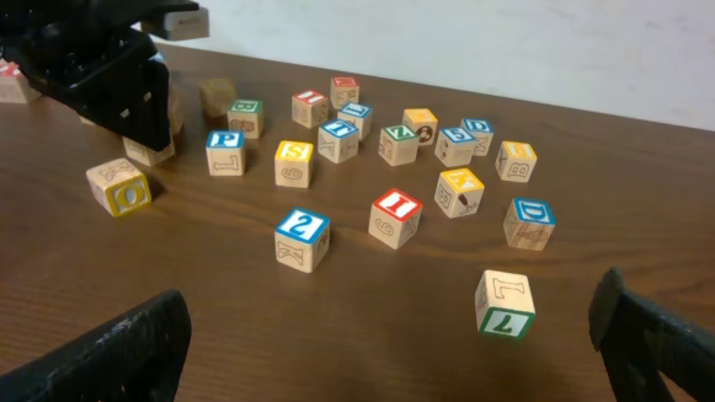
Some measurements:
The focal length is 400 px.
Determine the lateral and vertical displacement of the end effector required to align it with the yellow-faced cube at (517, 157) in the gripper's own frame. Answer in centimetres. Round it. 13 cm right, then 7 cm down
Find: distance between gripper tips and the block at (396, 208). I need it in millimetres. ~217 mm
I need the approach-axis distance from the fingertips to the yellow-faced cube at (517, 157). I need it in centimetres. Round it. ~30 cm
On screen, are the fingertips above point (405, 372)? yes
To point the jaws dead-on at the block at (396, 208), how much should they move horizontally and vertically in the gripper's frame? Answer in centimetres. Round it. 1 cm right, then 8 cm down
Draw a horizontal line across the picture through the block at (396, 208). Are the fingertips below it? yes
